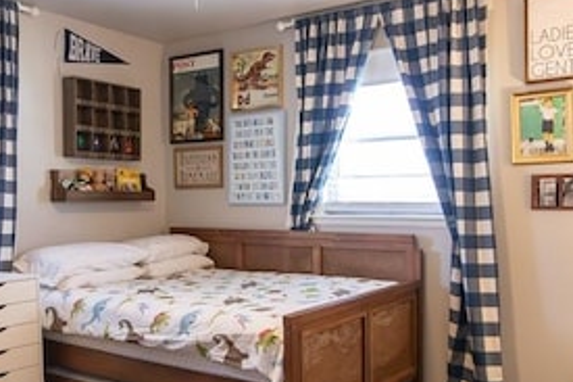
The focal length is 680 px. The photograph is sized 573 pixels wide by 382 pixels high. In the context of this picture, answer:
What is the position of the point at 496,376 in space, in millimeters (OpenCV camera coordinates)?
(1082, 970, 3514)

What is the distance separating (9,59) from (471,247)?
2.72 metres

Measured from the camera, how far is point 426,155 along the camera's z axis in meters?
3.84

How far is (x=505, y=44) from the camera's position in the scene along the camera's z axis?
148 inches

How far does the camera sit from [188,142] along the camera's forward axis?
4.81m

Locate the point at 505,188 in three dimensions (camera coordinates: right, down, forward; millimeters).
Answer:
(1136, 10, 3722)

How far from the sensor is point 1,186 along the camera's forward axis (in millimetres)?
3657

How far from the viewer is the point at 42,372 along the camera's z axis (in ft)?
11.0

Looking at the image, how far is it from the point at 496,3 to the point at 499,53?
255 millimetres

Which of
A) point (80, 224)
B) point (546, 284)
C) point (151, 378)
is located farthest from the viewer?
point (80, 224)

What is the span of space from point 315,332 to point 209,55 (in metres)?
2.56

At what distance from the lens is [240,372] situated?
8.88 ft

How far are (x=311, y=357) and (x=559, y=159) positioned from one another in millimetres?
1721

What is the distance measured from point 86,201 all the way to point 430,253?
213 cm

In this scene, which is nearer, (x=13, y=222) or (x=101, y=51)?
(x=13, y=222)

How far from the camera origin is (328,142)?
4127mm

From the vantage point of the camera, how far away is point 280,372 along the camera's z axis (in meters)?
2.55

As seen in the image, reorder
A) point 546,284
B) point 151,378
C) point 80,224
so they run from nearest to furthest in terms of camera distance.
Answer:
point 151,378, point 546,284, point 80,224

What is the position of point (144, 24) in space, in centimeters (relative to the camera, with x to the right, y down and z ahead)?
(-92, -105, 447)

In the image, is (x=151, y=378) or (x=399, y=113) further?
(x=399, y=113)

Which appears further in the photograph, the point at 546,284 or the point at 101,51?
the point at 101,51

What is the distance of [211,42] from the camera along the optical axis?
4.77 meters

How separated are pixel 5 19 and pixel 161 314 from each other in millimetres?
1981
